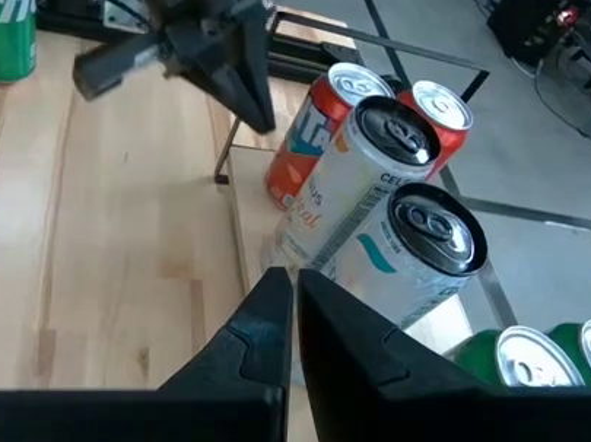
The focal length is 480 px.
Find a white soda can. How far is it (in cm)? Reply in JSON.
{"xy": [409, 258], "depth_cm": 21.3}
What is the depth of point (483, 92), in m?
2.740
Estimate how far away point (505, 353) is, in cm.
23.7
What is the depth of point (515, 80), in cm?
299.7
